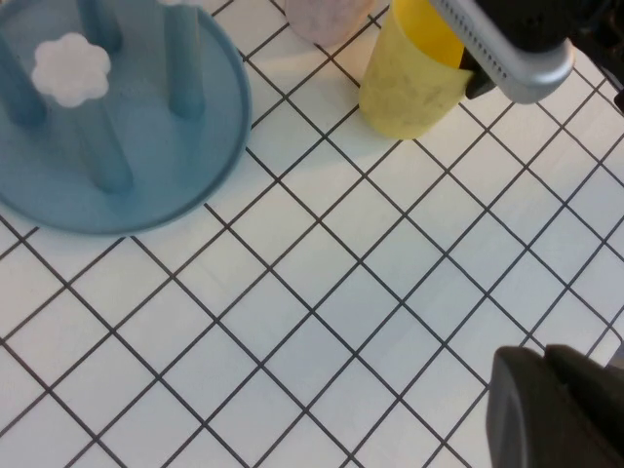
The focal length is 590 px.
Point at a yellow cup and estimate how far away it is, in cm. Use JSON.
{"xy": [414, 82], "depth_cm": 35.6}
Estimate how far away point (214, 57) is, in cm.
42.8
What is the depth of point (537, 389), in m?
0.092
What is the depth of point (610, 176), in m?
0.459
